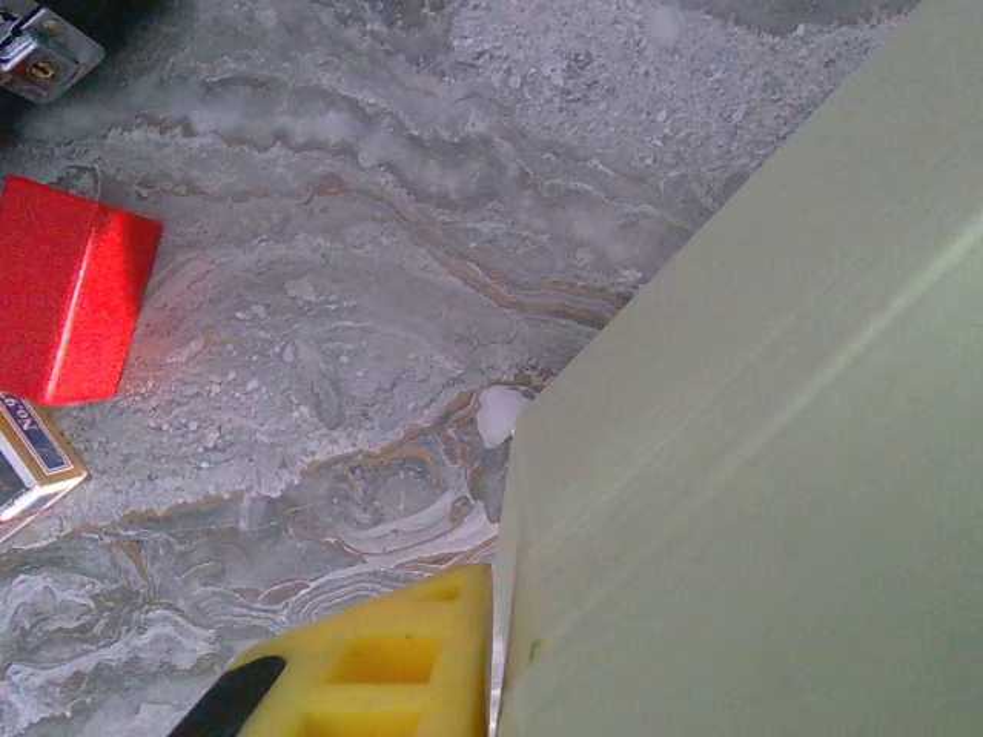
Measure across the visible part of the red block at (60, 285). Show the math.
Actual size ≈ 5.9 cm
Edges: (29, 398), (85, 199)
Apparent size = √((85 − 29)² + (398 − 199)²) = 207 px
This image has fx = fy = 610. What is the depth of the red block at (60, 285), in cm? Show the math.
Distance from the camera = focal length × actual size / apparent size = 610 × 5.9 / 207 = 17.4 cm
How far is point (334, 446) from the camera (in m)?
0.193
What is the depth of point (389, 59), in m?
0.186
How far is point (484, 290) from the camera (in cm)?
18.8
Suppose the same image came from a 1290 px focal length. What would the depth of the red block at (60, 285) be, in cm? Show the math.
Distance from the camera = focal length × actual size / apparent size = 1290 × 5.9 / 207 = 36.8 cm
